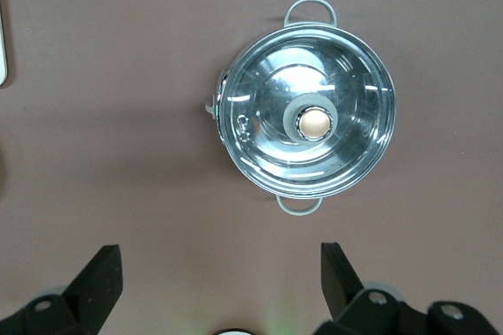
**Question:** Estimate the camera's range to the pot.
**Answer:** Approx. 41.1 centimeters.

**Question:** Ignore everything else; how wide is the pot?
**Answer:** Approx. 24.2 centimeters.

